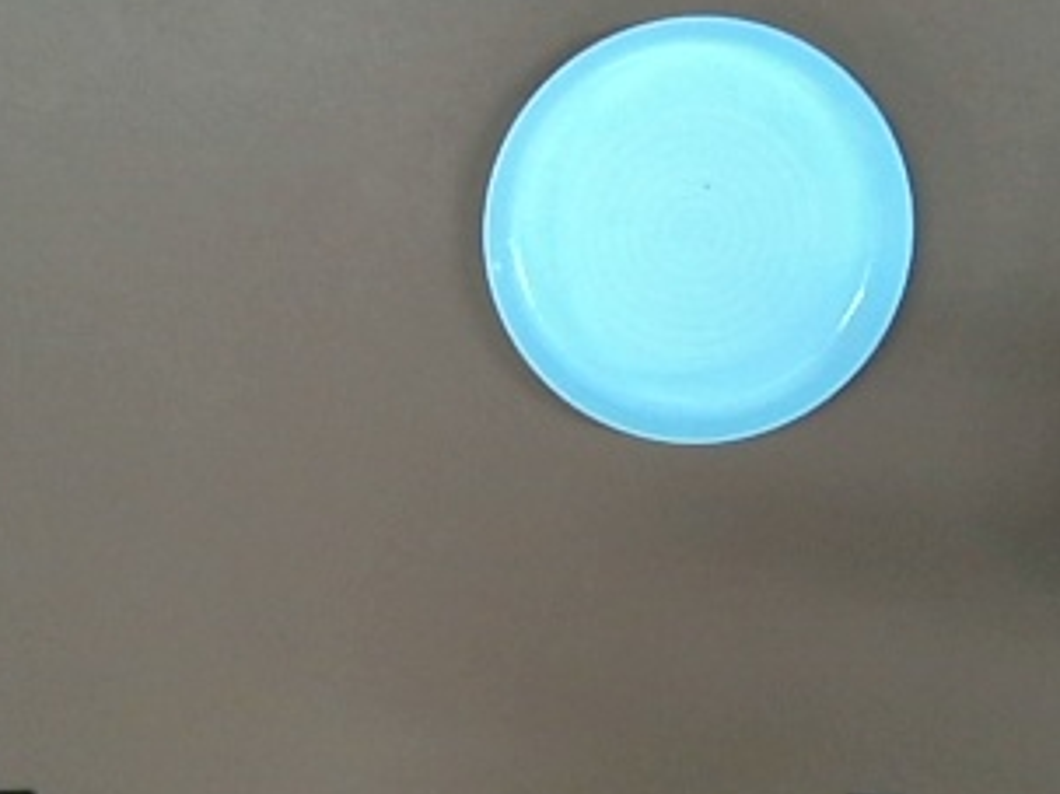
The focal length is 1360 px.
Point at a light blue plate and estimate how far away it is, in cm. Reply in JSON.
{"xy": [697, 215], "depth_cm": 60.3}
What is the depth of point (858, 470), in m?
0.624
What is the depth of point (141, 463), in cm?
63.8
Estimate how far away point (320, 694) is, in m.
0.654
